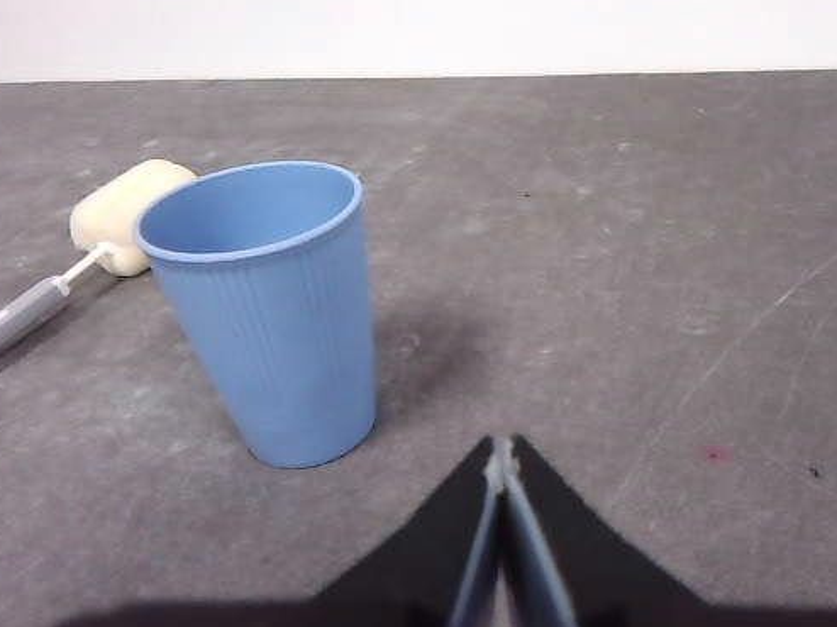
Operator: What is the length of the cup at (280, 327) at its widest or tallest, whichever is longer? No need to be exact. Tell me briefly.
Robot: Probably 12 cm.
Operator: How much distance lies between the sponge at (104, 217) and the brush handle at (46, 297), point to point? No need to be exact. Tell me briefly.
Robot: Somewhere around 6 cm.
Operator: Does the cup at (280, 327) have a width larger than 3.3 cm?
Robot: Yes.
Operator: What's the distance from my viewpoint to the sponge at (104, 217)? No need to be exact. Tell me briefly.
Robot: Roughly 45 cm.
